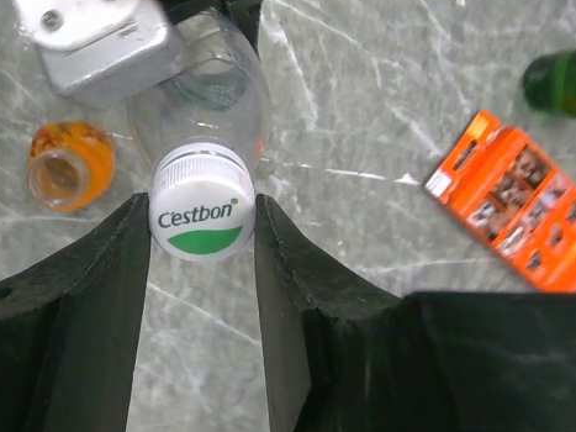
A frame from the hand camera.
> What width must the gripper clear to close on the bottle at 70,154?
About 2.5 inches.
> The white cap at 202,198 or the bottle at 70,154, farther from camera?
The bottle.
